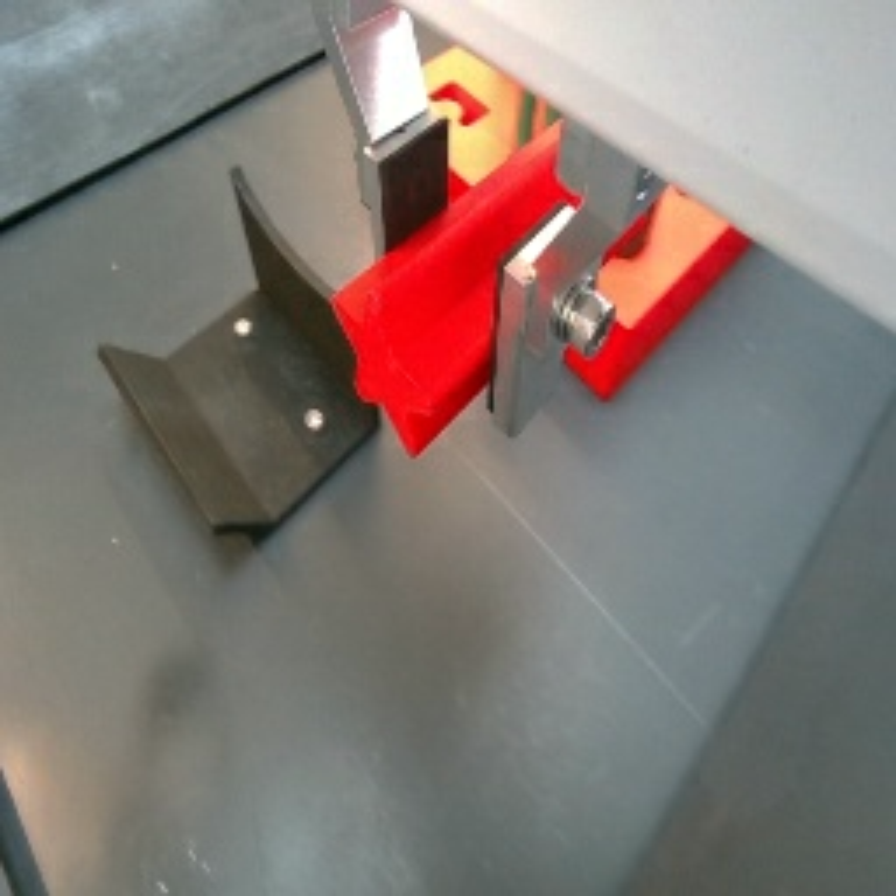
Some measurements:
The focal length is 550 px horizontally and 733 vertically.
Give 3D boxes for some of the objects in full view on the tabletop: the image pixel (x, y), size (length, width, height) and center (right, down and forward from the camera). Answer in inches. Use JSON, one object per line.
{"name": "black curved bracket", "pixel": [257, 407], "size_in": [4.6, 4.1, 2.1], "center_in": [-4.6, -1.1, 11.9]}

